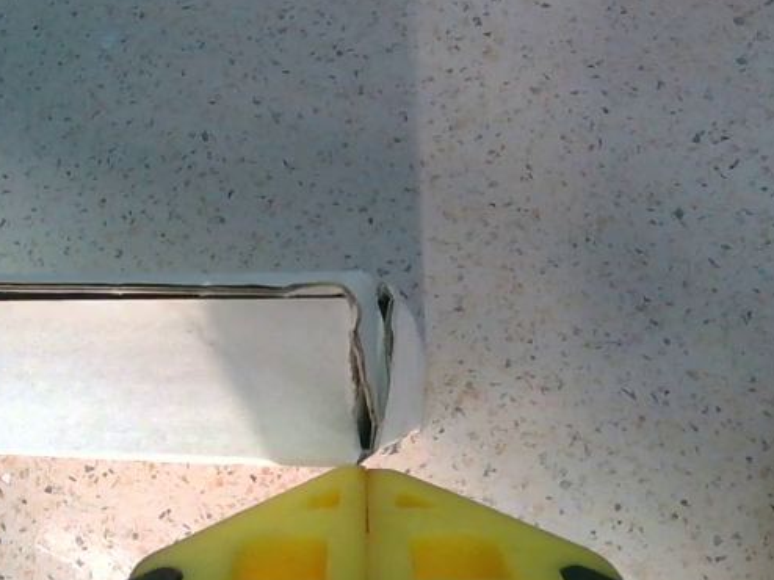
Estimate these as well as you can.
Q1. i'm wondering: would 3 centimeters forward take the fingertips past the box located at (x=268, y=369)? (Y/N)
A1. Y.

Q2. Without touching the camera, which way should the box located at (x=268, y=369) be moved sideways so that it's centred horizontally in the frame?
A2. Right.

